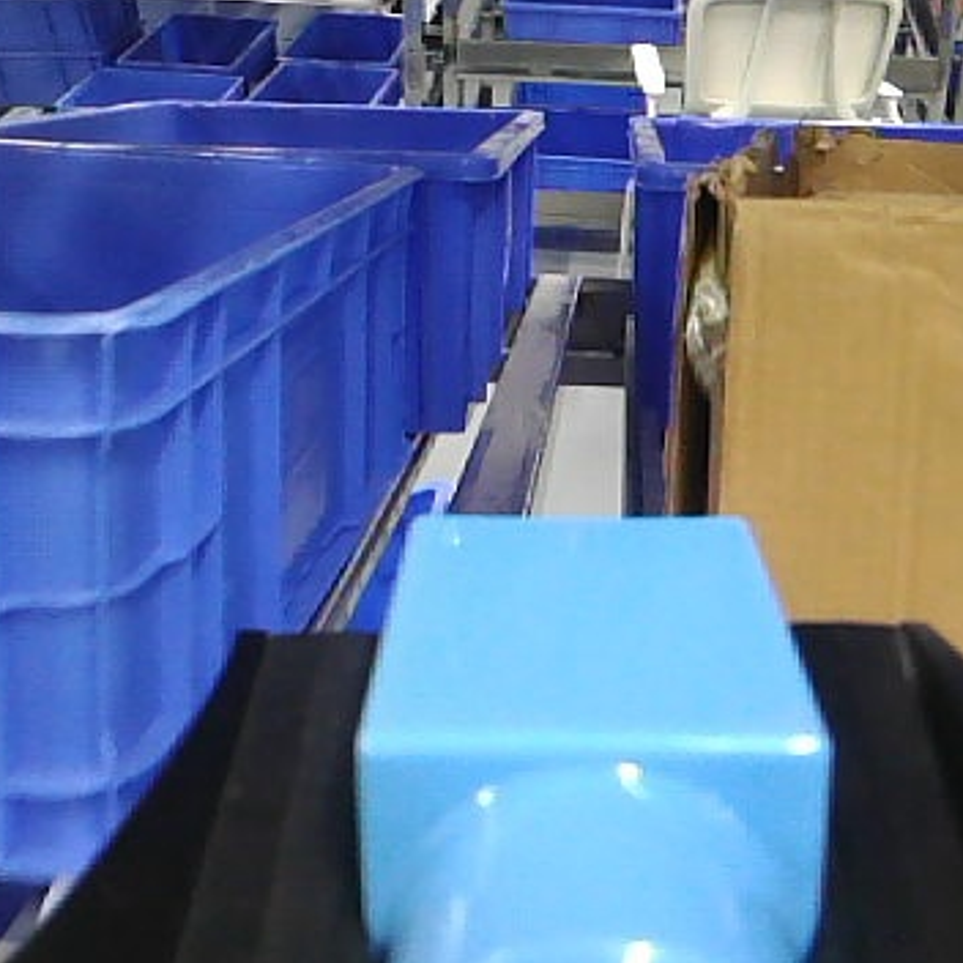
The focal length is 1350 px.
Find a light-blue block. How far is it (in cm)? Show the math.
Location: (597, 753)
Opposite edges: (359, 789), (827, 789)
Apparent size = 827 - 359 = 468 px
Physical size ≈ 2.9 cm
Distance = focal length × physical size / apparent size = 1350 × 2.9 / 468 = 8.4 cm
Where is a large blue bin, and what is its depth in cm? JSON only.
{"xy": [452, 212], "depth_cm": 73.0}
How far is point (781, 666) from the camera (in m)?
0.091
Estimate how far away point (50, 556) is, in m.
0.339
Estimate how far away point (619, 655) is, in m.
0.091
